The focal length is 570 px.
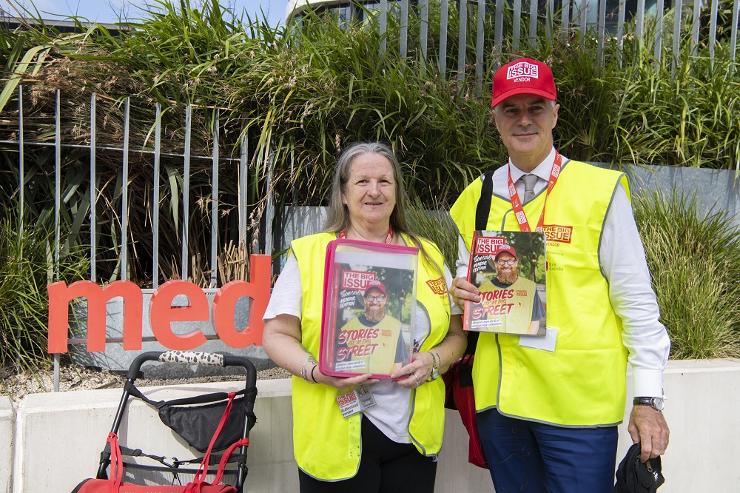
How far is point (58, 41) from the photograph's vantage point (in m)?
4.29

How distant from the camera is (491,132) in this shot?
4.97 meters

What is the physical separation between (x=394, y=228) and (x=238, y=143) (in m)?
2.28

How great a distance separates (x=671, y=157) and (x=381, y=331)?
443 centimetres

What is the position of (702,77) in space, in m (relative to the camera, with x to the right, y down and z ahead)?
(3.27, -1.66, 5.64)

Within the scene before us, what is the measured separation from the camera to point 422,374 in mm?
2076

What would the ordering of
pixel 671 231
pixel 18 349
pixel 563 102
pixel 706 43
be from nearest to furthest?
pixel 18 349
pixel 671 231
pixel 563 102
pixel 706 43

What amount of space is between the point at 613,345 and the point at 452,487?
5.32 ft

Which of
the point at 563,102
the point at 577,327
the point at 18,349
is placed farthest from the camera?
the point at 563,102

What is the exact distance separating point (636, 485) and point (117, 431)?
205cm

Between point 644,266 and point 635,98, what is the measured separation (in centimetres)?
386

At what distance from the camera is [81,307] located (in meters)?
3.77

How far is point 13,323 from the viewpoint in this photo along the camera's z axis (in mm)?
3506

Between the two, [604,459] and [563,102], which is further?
[563,102]

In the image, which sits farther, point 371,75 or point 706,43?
point 706,43

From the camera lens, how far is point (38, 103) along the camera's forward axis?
13.0ft

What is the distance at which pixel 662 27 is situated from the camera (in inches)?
244

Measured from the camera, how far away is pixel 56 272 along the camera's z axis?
3.78 meters

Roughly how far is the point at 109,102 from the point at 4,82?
2.19 feet

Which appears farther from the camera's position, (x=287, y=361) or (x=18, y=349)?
(x=18, y=349)

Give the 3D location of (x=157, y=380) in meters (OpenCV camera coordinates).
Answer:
(-1.47, 0.92, 3.96)

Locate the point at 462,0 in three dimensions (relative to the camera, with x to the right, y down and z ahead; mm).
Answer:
(849, -2268, 5285)

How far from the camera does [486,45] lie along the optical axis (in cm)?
561
